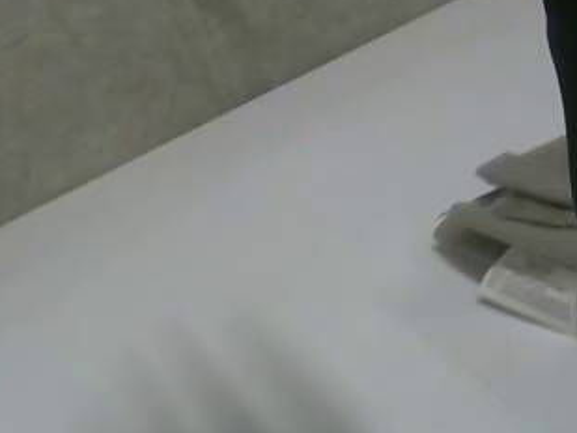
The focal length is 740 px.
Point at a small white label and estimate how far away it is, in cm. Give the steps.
Pixel: (525, 284)
Opposite edges: (527, 318), (548, 260)
Apparent size = sqrt((548 - 527)^2 + (318 - 260)^2) = 62 px
Actual size ≈ 2.2 cm
Distance = focal length * actual size / apparent size = 740 * 2.2 / 62 = 26.3 cm
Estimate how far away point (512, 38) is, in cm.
59.7
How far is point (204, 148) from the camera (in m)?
0.64
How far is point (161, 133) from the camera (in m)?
0.71
